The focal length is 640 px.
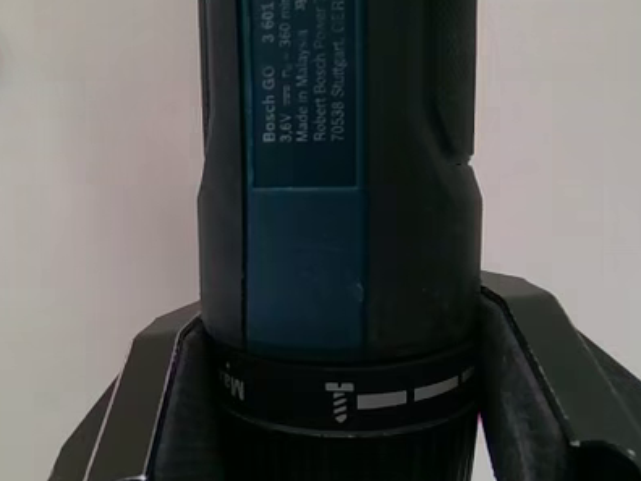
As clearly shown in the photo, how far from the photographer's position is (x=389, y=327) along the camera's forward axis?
0.248 feet

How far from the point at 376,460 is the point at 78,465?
35 mm

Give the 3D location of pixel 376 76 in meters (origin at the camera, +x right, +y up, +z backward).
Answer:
(0.006, 0.018, -0.070)

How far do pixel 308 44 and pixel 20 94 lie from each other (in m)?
0.166

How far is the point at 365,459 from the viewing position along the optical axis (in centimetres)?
7.9

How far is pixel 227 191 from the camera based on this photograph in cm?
7.7

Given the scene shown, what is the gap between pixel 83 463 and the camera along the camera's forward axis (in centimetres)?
6.5

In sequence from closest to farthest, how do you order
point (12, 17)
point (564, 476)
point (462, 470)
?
point (564, 476), point (462, 470), point (12, 17)

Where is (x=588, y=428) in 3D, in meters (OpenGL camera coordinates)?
(0.026, -0.018, -0.063)

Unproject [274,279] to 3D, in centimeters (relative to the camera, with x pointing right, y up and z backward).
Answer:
(-0.6, -0.5, -7.6)

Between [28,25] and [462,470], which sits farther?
[28,25]

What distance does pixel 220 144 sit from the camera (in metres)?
0.076

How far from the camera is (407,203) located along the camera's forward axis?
7.3cm

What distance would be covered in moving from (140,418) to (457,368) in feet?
0.128

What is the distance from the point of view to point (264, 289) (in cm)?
7.7

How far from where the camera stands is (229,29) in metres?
0.073

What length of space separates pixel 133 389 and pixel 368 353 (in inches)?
1.09

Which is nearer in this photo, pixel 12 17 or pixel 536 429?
pixel 536 429

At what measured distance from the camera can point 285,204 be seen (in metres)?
0.074

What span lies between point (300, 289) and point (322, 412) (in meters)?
0.015

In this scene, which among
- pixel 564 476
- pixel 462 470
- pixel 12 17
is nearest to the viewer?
pixel 564 476

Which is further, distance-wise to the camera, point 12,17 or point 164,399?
point 12,17
